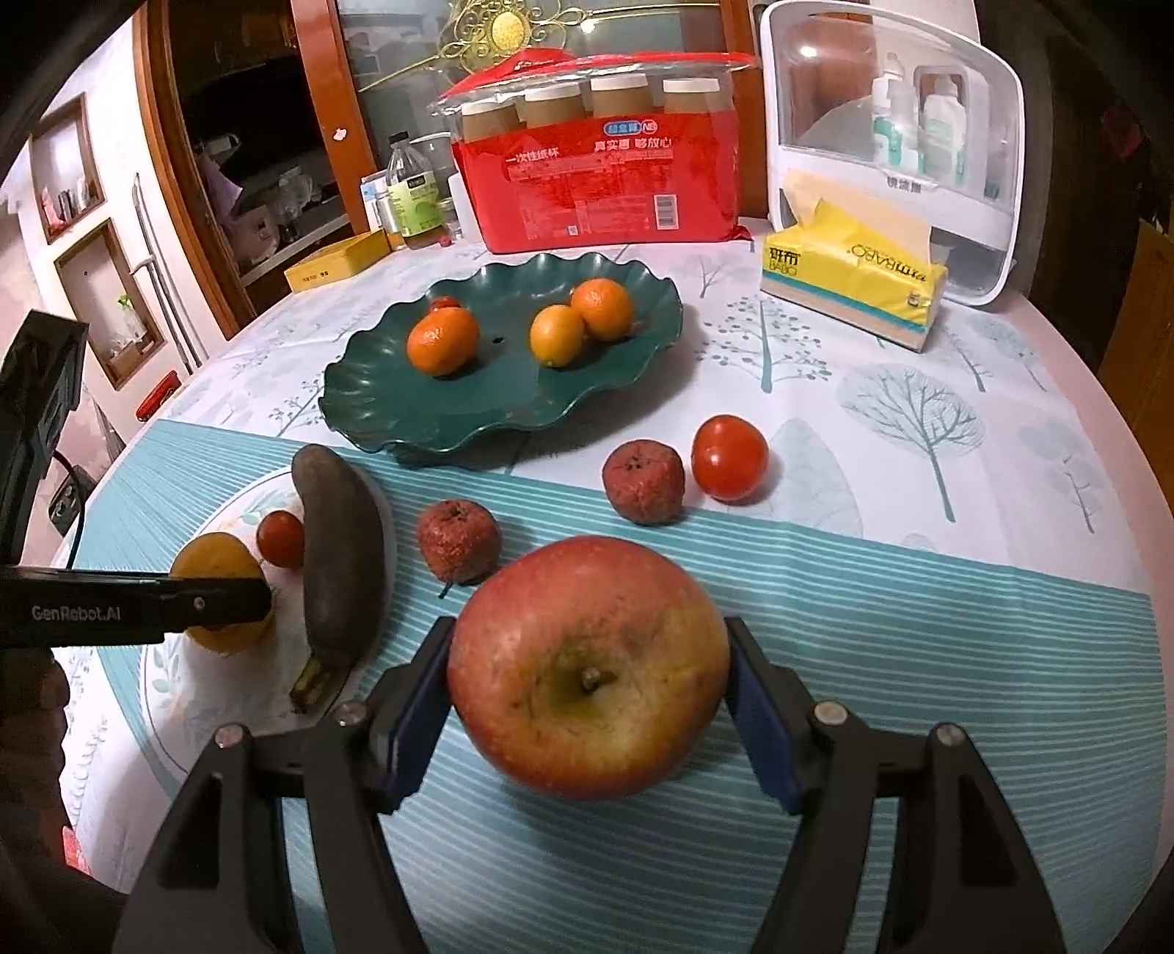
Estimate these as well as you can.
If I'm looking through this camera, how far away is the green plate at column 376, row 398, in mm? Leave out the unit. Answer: 255
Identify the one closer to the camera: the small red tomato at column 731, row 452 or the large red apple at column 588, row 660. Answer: large red apple
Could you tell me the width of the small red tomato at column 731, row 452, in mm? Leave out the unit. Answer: 30
